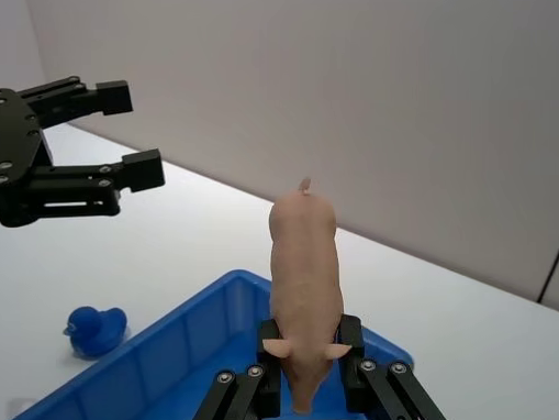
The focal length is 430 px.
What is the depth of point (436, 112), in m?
0.469
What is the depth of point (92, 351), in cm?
38.3
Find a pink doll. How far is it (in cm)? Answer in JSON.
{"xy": [303, 257], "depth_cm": 16.4}
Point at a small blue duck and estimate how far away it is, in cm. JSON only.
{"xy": [94, 330], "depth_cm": 37.8}
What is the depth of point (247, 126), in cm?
62.9
